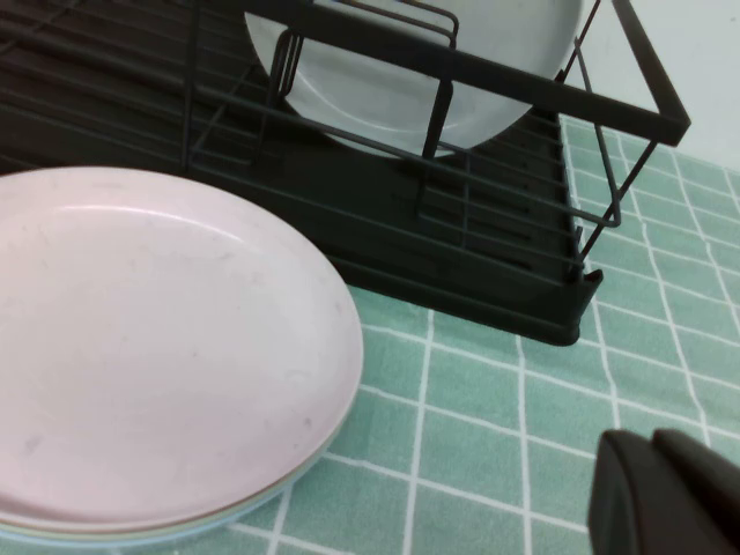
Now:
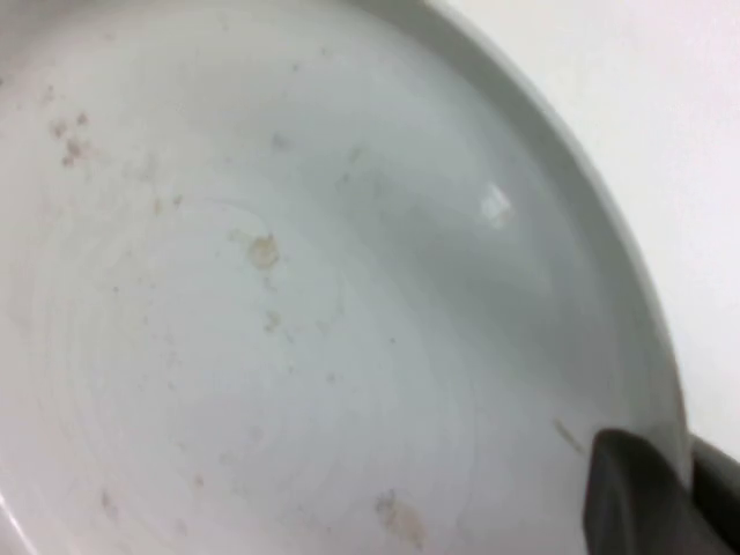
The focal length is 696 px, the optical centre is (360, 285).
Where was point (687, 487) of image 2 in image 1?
on the gripper
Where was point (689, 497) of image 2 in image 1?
on the gripper
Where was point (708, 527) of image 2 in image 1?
on the gripper
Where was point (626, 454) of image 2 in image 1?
on the gripper
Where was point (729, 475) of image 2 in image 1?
on the gripper
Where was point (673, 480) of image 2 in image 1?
on the gripper
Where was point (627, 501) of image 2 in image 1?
on the gripper
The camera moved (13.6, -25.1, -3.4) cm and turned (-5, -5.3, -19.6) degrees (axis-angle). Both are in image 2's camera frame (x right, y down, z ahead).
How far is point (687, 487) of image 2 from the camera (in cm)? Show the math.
Match in image 1: it moves with the camera, so can't triangulate
Estimated depth ≈ 9.7 cm
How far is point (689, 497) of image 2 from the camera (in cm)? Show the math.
Match in image 1: it moves with the camera, so can't triangulate
Estimated depth ≈ 9.2 cm
